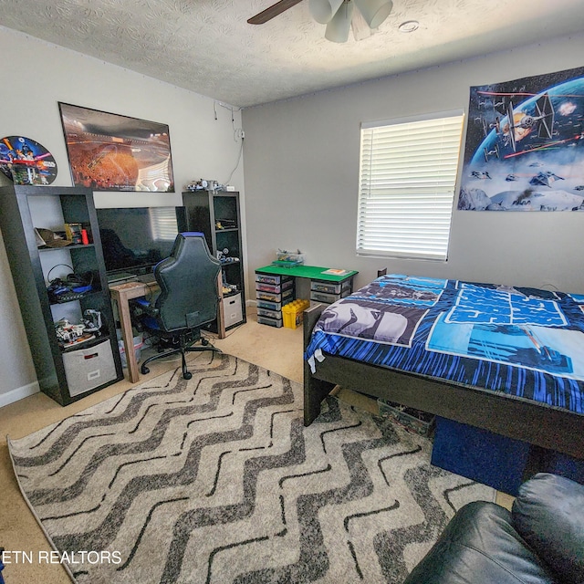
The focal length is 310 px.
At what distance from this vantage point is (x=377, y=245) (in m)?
3.24

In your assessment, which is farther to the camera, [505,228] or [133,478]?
[505,228]

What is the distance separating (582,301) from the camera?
2.04m

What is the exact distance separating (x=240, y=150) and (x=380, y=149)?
5.64ft

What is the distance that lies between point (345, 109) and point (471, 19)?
4.30 ft

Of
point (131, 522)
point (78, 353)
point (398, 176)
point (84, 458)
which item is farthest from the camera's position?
point (398, 176)

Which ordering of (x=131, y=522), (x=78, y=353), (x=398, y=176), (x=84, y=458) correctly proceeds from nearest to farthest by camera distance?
1. (x=131, y=522)
2. (x=84, y=458)
3. (x=78, y=353)
4. (x=398, y=176)

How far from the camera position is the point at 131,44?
7.17ft

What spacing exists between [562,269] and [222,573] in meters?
2.97

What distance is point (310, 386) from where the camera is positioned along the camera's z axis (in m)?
1.88

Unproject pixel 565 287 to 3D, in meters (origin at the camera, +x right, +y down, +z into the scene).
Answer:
(2.16, -0.03, 2.46)

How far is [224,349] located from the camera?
3.04 meters

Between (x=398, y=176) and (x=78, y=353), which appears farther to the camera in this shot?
(x=398, y=176)

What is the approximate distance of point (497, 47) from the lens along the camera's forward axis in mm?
2301

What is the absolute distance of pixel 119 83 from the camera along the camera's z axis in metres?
2.58

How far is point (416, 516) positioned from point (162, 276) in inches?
78.6

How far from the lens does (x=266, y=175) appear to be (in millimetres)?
3725

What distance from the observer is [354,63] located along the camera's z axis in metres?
2.54

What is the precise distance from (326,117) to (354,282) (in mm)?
1749

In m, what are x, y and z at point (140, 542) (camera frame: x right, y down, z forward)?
(-0.63, 1.04, 1.29)

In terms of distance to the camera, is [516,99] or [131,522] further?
[516,99]

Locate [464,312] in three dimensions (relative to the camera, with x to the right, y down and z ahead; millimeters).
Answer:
(1026, 123, 1852)

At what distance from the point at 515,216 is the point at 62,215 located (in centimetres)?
355
